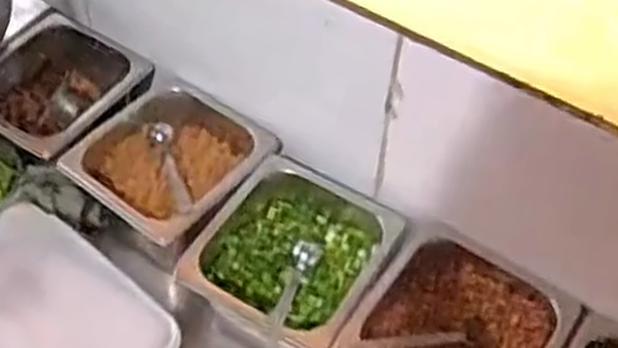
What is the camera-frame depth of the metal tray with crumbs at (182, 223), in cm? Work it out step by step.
Edge pixels: (250, 118), (131, 243)
Physical size parallel to the image plane ≈ 18.4 cm
Size in pixels = √((250 - 131)² + (243 - 118)²) = 173 px
Focal length ≈ 850 px
Depth = focal length · physical size / size in pixels = 850 · 18.4 / 173 = 90.4 cm
